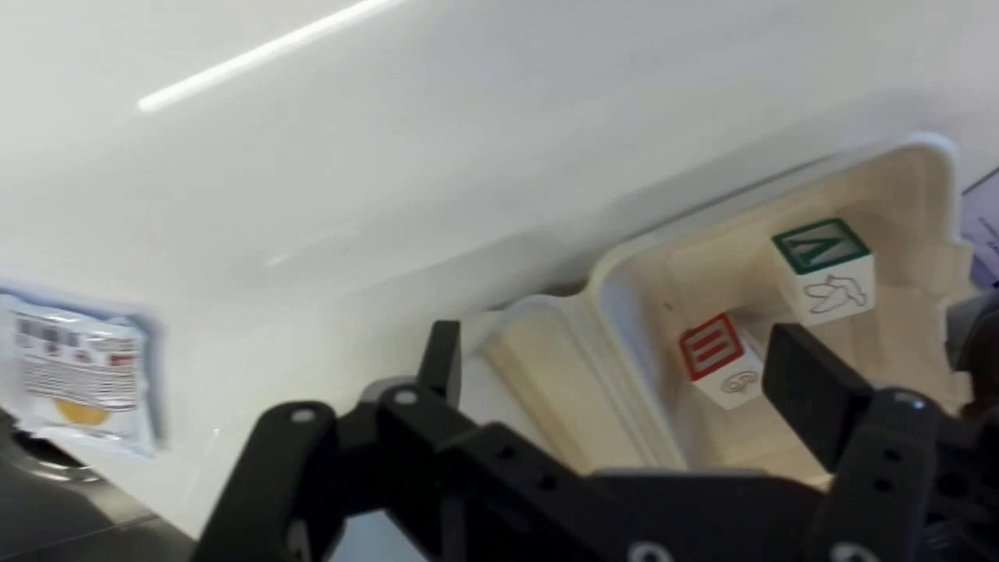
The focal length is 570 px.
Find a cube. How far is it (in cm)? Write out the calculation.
Pixel: (823, 254)
Endpoints: (813, 223), (838, 318)
Span in the image = sqrt((838 - 813)^2 + (318 - 223)^2) = 98 px
Real span: about 4.3 cm
Depth = focal length * real span / span in the image = 570 * 4.3 / 98 = 25.0 cm
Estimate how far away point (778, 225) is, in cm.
25.6
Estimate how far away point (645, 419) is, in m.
0.286
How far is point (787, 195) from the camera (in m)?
0.235
